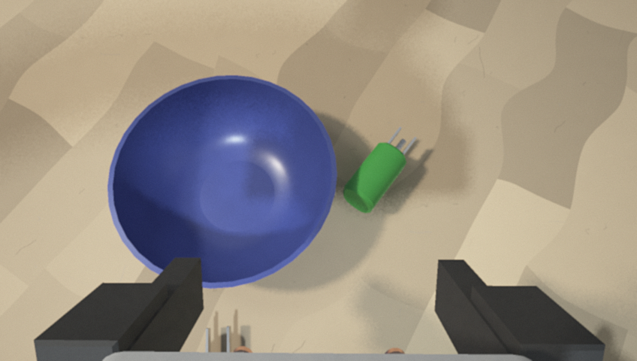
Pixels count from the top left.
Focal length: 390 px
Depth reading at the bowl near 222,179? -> 28.0 cm
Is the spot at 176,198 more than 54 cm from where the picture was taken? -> no
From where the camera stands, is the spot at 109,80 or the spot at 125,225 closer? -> the spot at 125,225
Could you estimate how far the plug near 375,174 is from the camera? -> 25.3 cm
